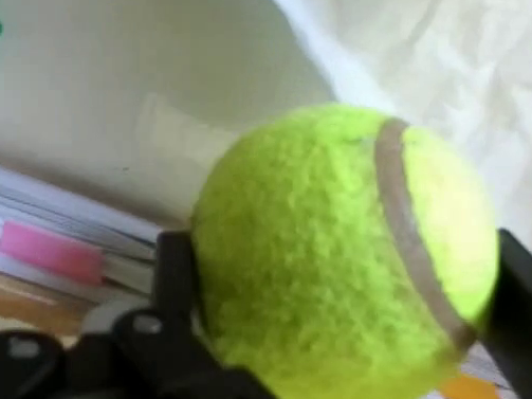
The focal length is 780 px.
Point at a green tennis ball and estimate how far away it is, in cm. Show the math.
Location: (343, 222)
Opposite edges: (201, 280), (497, 242)
Apparent size = sqrt((497 - 201)^2 + (280 - 242)^2) = 298 px
Actual size: about 5.5 cm
Depth = focal length * actual size / apparent size = 780 * 5.5 / 298 = 14.4 cm
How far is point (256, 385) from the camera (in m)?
0.099
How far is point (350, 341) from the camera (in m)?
0.134
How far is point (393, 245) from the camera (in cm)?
13.4
